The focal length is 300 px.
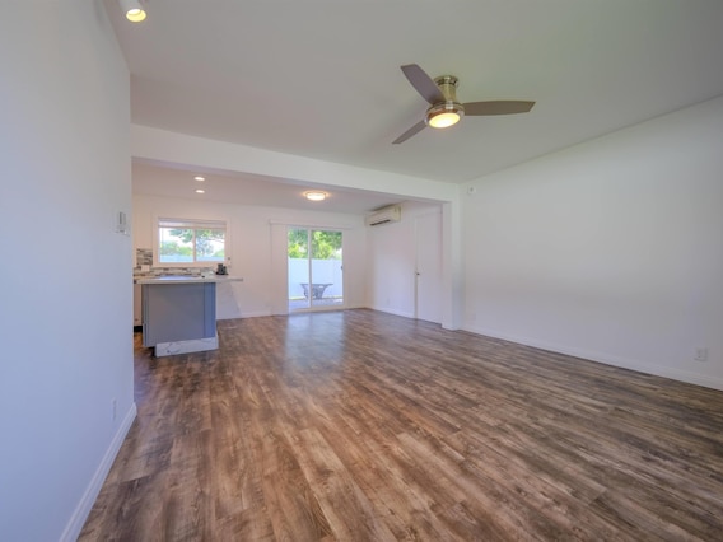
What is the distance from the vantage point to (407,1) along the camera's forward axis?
159 centimetres

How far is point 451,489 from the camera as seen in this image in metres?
1.49

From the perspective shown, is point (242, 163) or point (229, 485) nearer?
point (229, 485)

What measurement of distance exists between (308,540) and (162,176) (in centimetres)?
501

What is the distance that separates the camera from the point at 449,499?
1.42m

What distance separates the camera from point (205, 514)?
1.38 m

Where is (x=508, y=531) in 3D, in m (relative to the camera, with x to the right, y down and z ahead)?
(0.63, 1.10, 1.24)

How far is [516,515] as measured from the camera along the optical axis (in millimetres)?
1313

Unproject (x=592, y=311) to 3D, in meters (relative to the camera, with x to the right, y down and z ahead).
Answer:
(2.69, 0.46, 3.34)

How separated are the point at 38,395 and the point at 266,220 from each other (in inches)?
238

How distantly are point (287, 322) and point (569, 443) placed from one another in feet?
16.4

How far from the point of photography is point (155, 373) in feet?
10.5

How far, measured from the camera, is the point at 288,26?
1770 millimetres

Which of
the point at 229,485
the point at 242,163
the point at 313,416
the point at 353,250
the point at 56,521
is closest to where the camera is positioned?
the point at 56,521

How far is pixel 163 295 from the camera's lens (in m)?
3.81

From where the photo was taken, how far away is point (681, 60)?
1.99 m

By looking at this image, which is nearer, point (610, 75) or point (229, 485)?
point (229, 485)

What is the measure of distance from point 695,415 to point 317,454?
108 inches

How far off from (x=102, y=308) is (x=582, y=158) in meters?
4.59

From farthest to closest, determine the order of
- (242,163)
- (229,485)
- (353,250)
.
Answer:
(353,250), (242,163), (229,485)

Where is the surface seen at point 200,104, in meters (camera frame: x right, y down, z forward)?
(-1.35, -1.41, 2.60)

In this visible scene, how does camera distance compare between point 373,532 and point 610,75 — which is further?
point 610,75

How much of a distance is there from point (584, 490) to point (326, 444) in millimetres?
1409
